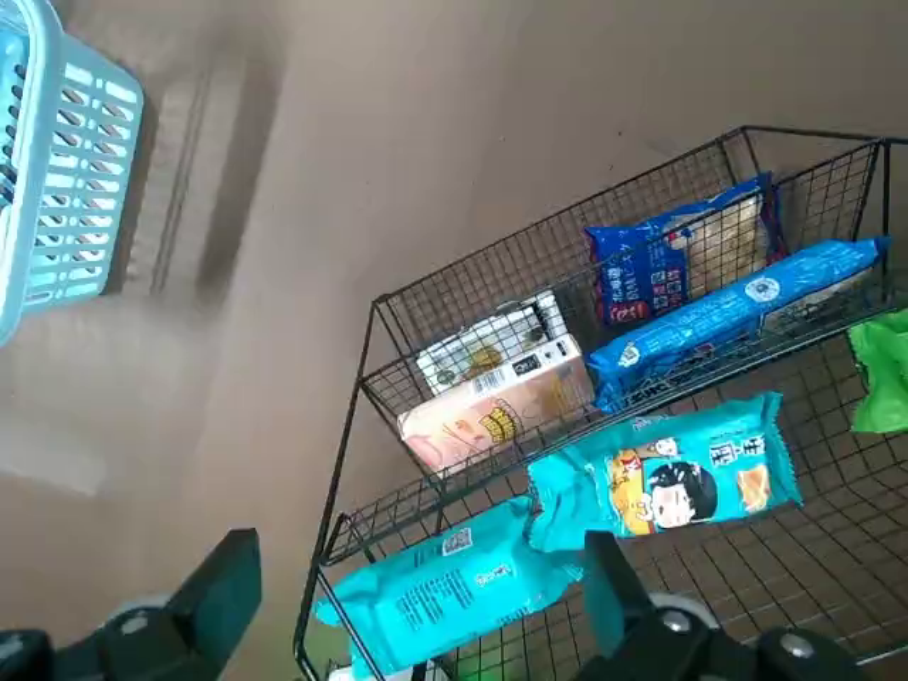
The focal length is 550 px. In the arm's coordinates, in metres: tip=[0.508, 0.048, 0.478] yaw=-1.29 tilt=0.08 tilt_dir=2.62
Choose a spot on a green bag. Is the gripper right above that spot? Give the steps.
Green bag: at (881, 371)
Where the gripper would land: (471, 327)
Gap right in the picture ~ 0.189 m
Gap up in the picture ~ 0.027 m (measured in the arm's xy plane; from this camera angle, the point appears below the landing spot)
Picture right, in the arm's axes = (cos(yaw), sin(yaw)) = (cos(-1.29), sin(-1.29)) = (0.277, -0.961)
Picture up, in the arm's axes = (-sin(yaw), cos(yaw)) = (0.961, 0.277)
Move = gap right * picture right + gap up * picture up = 0.189 * (0.277, -0.961) + 0.027 * (0.961, 0.277) = (0.078, -0.174) m
New position = tip + move = (0.508, 0.048) + (0.078, -0.174) = (0.586, -0.126) m
Length of the move = sqrt(0.078**2 + (-0.174)**2) = 0.191 m
Lined up (within 0.02 m)? 0.191 >= 0.02, so no
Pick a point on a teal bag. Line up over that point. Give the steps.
Teal bag: at (440, 582)
Where the gripper would land: (471, 327)
Gap right in the picture ~ -0.004 m
Gap up in the picture ~ -0.074 m
Picture right, in the arm's axes = (cos(yaw), sin(yaw)) = (cos(-1.29), sin(-1.29)) = (0.277, -0.961)
Picture up, in the arm's axes = (-sin(yaw), cos(yaw)) = (0.961, 0.277)
Move = gap right * picture right + gap up * picture up = -0.004 * (0.277, -0.961) + (-0.074) * (0.961, 0.277) = (-0.072, -0.017) m
New position = tip + move = (0.508, 0.048) + (-0.072, -0.017) = (0.436, 0.031) m
Length of the move = sqrt((-0.072)**2 + (-0.017)**2) = 0.074 m
Lined up already (within 0.02 m)? 0.074 >= 0.02, so no
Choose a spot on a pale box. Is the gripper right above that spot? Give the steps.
Pale box: at (497, 392)
Where the gripper would land: (471, 327)
Gap right in the picture ~ 0.025 m
Gap up in the picture ~ -0.029 m
Picture right, in the arm's axes = (cos(yaw), sin(yaw)) = (cos(-1.29), sin(-1.29)) = (0.277, -0.961)
Picture up, in the arm's axes = (-sin(yaw), cos(yaw)) = (0.961, 0.277)
Move = gap right * picture right + gap up * picture up = 0.025 * (0.277, -0.961) + (-0.029) * (0.961, 0.277) = (-0.021, -0.032) m
New position = tip + move = (0.508, 0.048) + (-0.021, -0.032) = (0.487, 0.016) m
Length of the move = sqrt((-0.021)**2 + (-0.032)**2) = 0.038 m
Lined up (within 0.02 m)? 0.038 >= 0.02, so no
